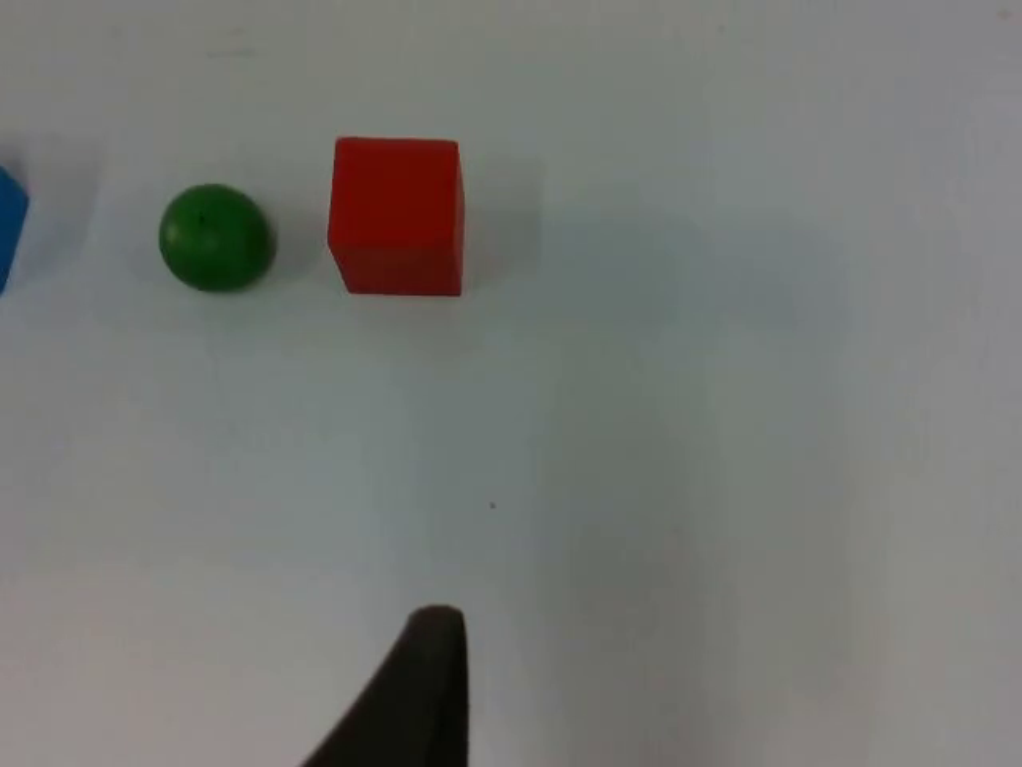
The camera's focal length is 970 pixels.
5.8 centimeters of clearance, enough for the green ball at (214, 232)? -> Yes
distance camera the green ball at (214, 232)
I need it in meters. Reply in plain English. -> In this image, the depth of the green ball at (214, 232) is roughly 0.388 meters.
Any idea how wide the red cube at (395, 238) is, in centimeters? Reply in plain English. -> In reality, the red cube at (395, 238) is 5.0 centimeters wide.
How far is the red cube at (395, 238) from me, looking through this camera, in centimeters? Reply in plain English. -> The camera sees the red cube at (395, 238) at a depth of 36.7 centimeters.
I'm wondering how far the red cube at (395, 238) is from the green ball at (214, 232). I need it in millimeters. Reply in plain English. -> The actual distance between the green ball at (214, 232) and the red cube at (395, 238) is close to 77 millimeters.
